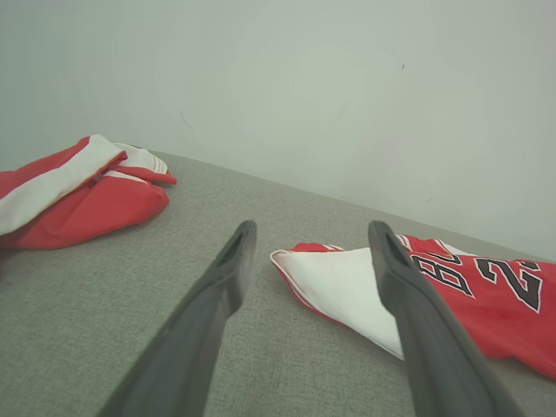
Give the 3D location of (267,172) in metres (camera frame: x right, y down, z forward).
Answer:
(-0.021, -0.079, 0.626)

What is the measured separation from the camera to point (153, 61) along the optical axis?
1.820 ft

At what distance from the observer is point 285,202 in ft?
1.285

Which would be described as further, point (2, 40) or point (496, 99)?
point (2, 40)

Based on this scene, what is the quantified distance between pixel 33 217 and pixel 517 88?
2.463ft

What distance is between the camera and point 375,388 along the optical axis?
0.192m

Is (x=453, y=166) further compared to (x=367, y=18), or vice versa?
(x=453, y=166)

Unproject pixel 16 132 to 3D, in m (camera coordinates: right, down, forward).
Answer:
(-0.575, -0.168, 0.652)

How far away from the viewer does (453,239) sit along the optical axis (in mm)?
439

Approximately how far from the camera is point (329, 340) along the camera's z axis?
0.708 feet

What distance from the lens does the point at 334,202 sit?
0.435 meters

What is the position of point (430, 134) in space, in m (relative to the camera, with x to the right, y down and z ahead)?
(0.315, -0.155, 0.550)

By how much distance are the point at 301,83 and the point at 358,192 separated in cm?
26.3

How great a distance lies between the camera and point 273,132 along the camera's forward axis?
1.927ft

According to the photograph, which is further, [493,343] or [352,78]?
[352,78]

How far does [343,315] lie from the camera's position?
206 mm

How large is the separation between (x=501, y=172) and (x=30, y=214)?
30.18 inches

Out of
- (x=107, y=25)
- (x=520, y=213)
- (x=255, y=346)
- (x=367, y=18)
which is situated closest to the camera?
(x=255, y=346)

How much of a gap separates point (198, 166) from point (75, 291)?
26.3 cm

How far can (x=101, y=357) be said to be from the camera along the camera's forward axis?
0.181 m

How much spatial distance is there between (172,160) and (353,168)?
0.360 meters

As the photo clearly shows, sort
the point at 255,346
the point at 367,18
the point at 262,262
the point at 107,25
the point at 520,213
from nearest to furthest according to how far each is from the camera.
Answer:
the point at 255,346 < the point at 262,262 < the point at 367,18 < the point at 107,25 < the point at 520,213

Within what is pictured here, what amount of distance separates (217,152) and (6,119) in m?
0.468
